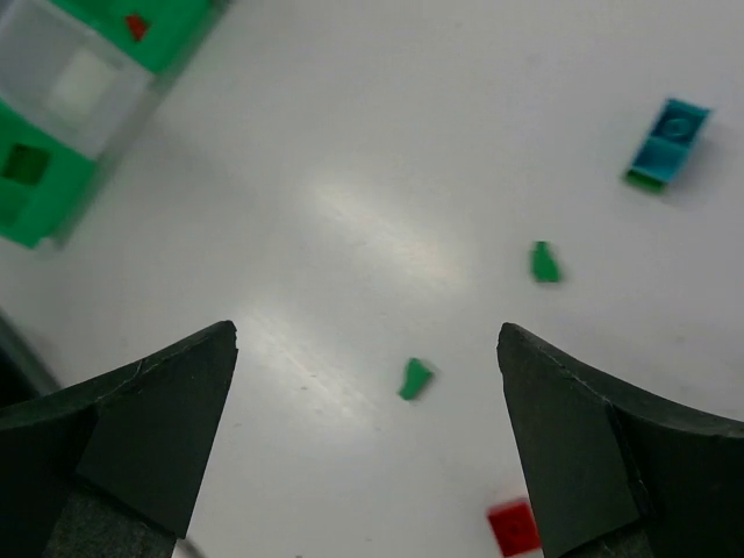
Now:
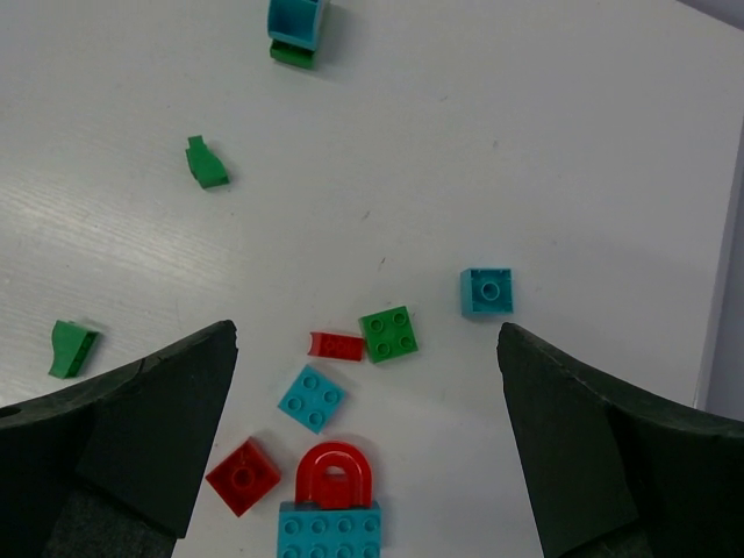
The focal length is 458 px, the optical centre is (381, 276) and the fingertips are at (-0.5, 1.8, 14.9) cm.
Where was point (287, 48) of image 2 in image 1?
[642, 177]
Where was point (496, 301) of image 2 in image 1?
out of view
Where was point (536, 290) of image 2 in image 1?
out of view
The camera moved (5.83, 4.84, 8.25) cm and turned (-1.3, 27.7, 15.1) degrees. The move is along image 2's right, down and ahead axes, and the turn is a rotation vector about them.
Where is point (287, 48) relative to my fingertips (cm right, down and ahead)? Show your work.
Same point in image 1: (642, 177)
Lens distortion: small
Corrected for the turn = (642, 177) rotated by (1.3, -27.7, -15.1) degrees = (369, 148)
Disparity in y = 148 − 48 = 100 px
Pixels from centre = 148 − 276 = -128 px
Depth = (focal length × move down − pixels from centre × move ahead) ÷ disparity = (458 × 4.84 − (-128) × 8.25) ÷ 100 = (2216.72 − (-1056)) ÷ 100 = 3272.72 ÷ 100 = 32.7 cm
Right of the camera ≈ -6.7 cm
Down from the camera ≈ -16.4 cm
From the fingertips = (right, down, depth) − fingertips = (-6.7, -16.4, 32.7) − (-0.5, 1.8, 14.9) = (-6.2, -18.2, 17.8) cm
Is that point where the fingertips would close? no
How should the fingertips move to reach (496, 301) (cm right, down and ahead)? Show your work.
Same point in image 1: out of view, so can't triangulate
Estimated depth ≈ 32.0 cm
Right of the camera = (x − centre x) × depth ÷ focal length = (496 − 381) × 32.0 ÷ 458 = 8.0 cm
Down from the camera = (y − centre y) × depth ÷ focal length = (301 − 276) × 32.0 ÷ 458 = 1.7 cm
From the fingertips = (right, down, depth) − fingertips = (8.0, 1.7, 32.0) − (-0.5, 1.8, 14.9) = (8.5, -0.1, 17.1) cm
Is that point where the fingertips would close? no
